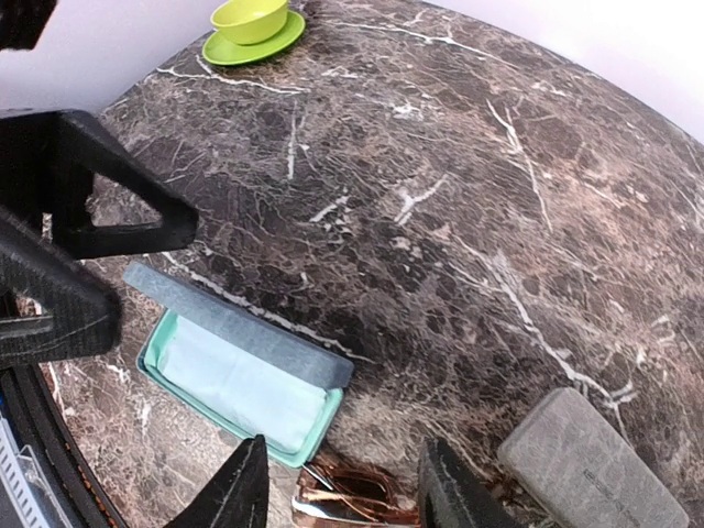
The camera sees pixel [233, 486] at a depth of three inches.
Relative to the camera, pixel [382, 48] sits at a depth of seventeen inches.
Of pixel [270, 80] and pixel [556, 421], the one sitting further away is pixel [270, 80].
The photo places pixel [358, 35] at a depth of eighteen inches.
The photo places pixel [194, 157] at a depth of fifteen inches.
